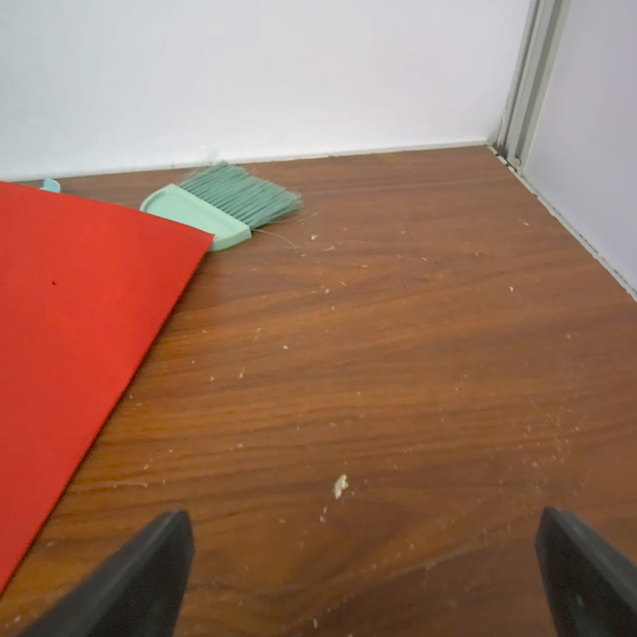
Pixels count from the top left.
the green brush approach depth from fingertips	32.4 cm
the green brush in-plane end effector correction	13.0 cm left / 1.7 cm up
the red paper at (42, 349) lateral displacement from the fingertips	17.8 cm left
TCP to the red paper along tool axis	12.3 cm
